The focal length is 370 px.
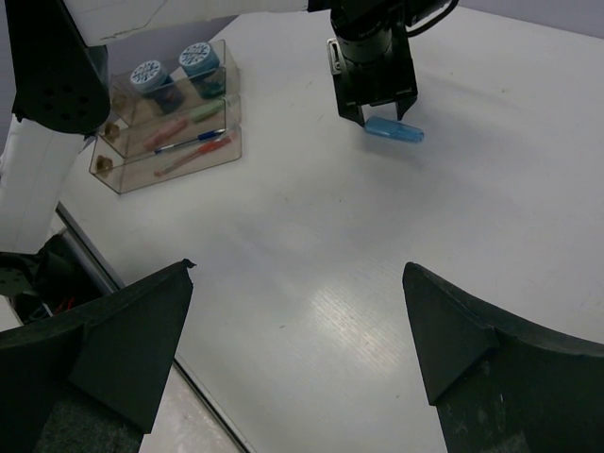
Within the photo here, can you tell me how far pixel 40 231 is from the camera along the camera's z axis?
41.4 centimetres

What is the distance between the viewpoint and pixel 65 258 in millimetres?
560

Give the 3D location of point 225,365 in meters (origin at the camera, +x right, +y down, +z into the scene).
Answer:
(-0.099, 0.165, 0.428)

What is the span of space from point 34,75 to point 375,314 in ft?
1.225

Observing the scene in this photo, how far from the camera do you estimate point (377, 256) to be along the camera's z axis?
44.4cm

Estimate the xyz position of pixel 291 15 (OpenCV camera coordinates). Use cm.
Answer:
(-3.9, -41.9, 74.0)

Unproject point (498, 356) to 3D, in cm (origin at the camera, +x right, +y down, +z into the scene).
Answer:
(3.8, 2.7, 7.4)

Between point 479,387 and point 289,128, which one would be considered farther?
point 289,128

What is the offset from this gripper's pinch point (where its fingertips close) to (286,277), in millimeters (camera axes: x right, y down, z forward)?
(-24, 48, 312)

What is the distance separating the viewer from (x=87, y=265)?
0.552 meters

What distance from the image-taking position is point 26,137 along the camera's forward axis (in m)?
0.322

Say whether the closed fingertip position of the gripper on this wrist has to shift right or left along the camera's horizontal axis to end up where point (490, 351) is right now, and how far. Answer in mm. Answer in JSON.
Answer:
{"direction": "right", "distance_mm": 43}

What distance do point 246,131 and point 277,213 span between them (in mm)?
179

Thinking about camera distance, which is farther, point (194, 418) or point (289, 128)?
point (289, 128)

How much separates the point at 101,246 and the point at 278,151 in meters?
0.312

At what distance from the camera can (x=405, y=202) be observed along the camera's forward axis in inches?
18.48

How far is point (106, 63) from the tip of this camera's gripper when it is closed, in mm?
287

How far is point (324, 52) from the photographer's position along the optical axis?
0.655 meters

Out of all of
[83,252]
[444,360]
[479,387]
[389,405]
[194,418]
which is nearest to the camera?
[479,387]

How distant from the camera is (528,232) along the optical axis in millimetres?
410

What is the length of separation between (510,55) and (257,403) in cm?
58.6

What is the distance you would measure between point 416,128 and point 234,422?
1.396 feet

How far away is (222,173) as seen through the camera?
578 millimetres

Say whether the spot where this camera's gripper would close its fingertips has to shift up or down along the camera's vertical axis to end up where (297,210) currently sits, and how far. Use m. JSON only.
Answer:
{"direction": "up", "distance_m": 0.037}

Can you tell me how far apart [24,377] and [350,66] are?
17.35 inches

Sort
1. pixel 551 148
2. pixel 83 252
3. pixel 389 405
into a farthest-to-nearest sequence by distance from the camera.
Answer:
pixel 83 252, pixel 551 148, pixel 389 405

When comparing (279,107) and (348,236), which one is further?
(279,107)
